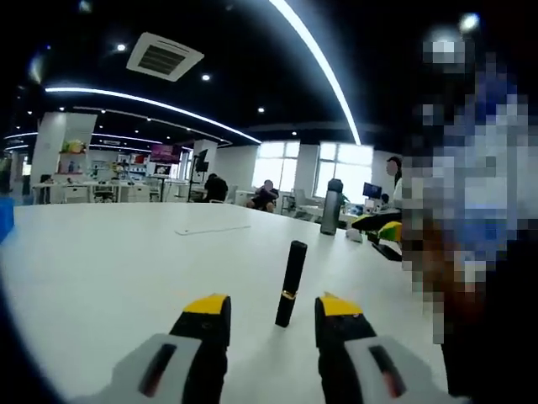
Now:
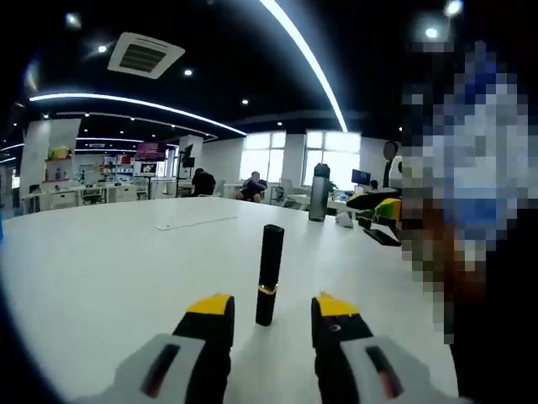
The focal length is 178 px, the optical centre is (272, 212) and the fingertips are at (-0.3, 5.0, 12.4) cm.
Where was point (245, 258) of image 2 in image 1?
[259, 267]
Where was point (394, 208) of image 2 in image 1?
[396, 232]
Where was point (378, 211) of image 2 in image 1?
[381, 235]
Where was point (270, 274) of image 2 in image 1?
[293, 282]
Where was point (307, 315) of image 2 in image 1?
[312, 316]
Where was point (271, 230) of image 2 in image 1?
[297, 246]
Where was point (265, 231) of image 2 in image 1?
[291, 247]
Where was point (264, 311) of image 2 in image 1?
[284, 314]
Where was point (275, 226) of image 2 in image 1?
[300, 243]
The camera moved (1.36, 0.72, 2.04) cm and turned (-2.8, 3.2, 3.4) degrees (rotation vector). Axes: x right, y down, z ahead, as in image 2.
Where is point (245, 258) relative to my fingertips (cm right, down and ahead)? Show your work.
Same point in image 1: (259, 267)
Lens distortion: small
Corrected for the turn = (259, 267) rotated by (2.8, -3.2, -3.4) degrees = (252, 259)
Disparity in x = 252 − 245 = 7 px, too small to triangulate
Depth by eye ≈ 31.1 cm
Right of the camera ≈ -4.7 cm
Down from the camera ≈ 8.3 cm
From the fingertips = (right, down, depth) − fingertips = (-4.7, 8.3, 31.1) − (-0.3, 5.0, 12.4) = (-4.4, 3.3, 18.7) cm
Between the fingers? no
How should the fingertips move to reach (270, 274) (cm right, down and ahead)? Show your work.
Same point in image 1: (293, 282)
Lens distortion: too large to triangulate
Depth by eye ≈ 14.0 cm
Right of the camera ≈ -0.1 cm
Down from the camera ≈ 5.1 cm
From the fingertips = (right, down, depth) − fingertips = (-0.1, 5.1, 14.0) − (-0.3, 5.0, 12.4) = (0.2, 0.1, 1.6) cm
Between the fingers? no
